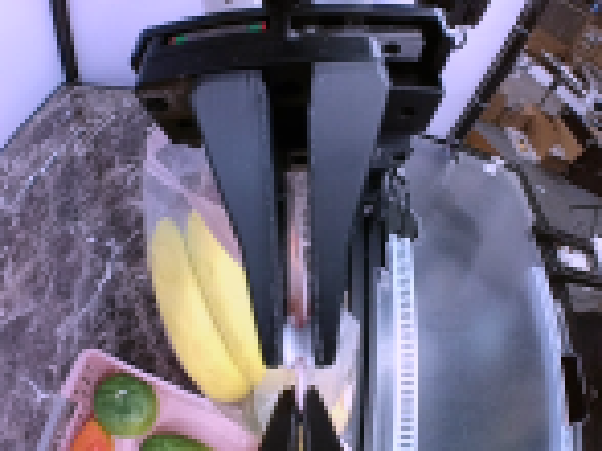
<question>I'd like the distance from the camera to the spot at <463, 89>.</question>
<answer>about 64.1 cm</answer>
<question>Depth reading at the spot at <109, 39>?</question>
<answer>about 60.0 cm</answer>
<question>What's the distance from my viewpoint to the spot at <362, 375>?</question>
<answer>about 38.9 cm</answer>
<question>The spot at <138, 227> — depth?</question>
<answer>about 45.2 cm</answer>
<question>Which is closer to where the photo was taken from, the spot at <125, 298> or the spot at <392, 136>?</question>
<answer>the spot at <392, 136></answer>
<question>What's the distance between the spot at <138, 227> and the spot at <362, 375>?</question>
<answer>about 38.4 cm</answer>
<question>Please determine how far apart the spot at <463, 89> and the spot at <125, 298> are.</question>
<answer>about 77.7 cm</answer>
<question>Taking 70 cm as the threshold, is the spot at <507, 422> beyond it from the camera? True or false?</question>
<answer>false</answer>
